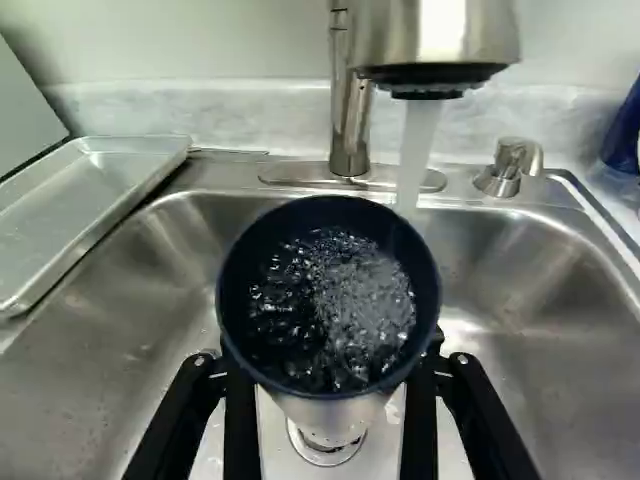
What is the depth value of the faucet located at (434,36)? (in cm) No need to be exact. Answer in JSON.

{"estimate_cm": 7}

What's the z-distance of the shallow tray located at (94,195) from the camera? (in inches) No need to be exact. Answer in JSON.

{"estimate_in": 13}

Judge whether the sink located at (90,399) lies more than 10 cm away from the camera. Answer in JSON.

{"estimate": true}

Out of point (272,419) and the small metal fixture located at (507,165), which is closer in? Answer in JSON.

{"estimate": "small metal fixture located at (507,165)"}

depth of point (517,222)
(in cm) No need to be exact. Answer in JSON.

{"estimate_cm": 29}

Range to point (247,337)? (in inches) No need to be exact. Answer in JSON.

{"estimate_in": 5}

